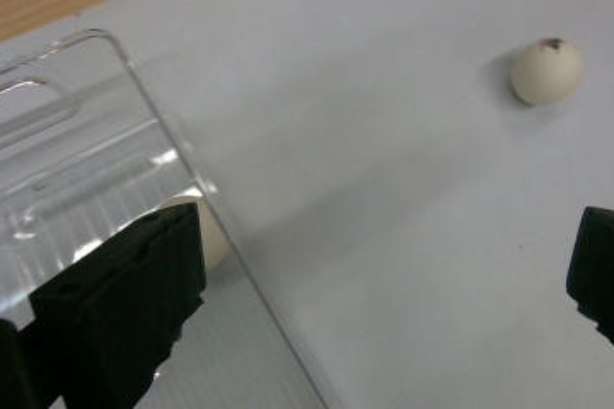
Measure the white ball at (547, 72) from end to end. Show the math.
Actual span ≈ 3.6 cm
Edges: (547, 40), (547, 103)
Span in pixels = 103 − 40 = 63 px
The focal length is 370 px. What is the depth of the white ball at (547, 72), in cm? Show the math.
Depth = focal length × actual span / span in pixels = 370 × 3.6 / 63 = 21.1 cm
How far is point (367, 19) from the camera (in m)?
0.24
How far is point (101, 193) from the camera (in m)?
0.21
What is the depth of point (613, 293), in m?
0.07
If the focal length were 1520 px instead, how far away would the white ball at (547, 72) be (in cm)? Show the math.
Depth = focal length × actual span / span in pixels = 1520 × 3.6 / 63 = 86.9 cm
